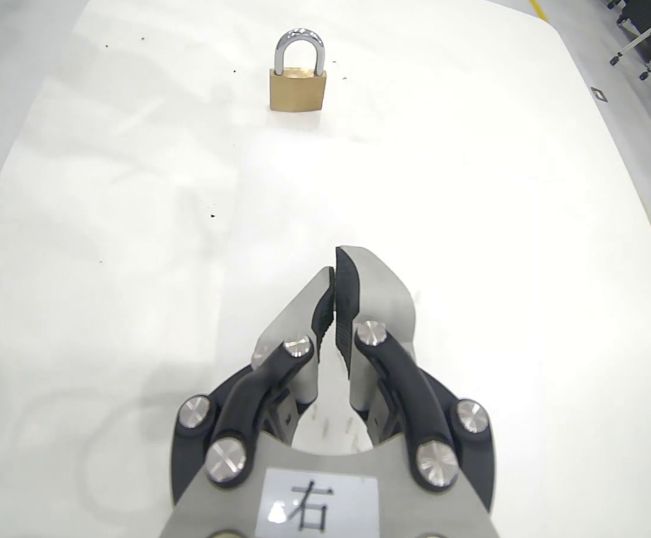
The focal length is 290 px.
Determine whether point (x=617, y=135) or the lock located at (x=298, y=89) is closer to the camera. The lock located at (x=298, y=89).
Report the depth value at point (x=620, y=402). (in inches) 8.1 inches.
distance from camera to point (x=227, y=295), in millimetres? 180 millimetres.
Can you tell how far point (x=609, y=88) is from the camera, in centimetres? 187.1 centimetres.
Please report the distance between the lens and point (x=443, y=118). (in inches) 10.8 inches.
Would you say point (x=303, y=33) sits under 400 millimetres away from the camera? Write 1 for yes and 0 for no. 1
